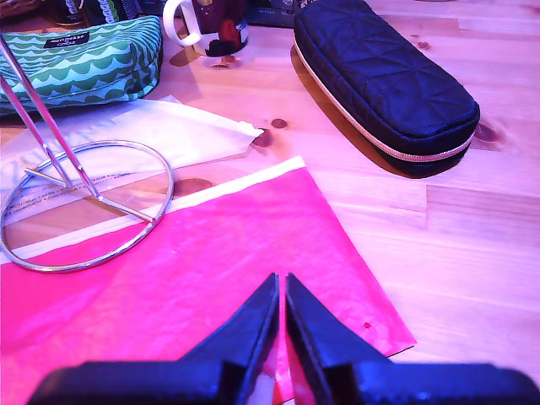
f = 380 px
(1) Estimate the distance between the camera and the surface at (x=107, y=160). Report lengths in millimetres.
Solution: 340 mm
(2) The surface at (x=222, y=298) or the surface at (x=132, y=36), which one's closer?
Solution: The surface at (x=222, y=298)
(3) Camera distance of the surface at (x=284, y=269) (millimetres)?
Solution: 261 mm
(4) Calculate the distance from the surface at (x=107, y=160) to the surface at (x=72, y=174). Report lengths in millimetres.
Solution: 31 mm
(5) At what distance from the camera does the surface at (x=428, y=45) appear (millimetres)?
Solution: 430 mm
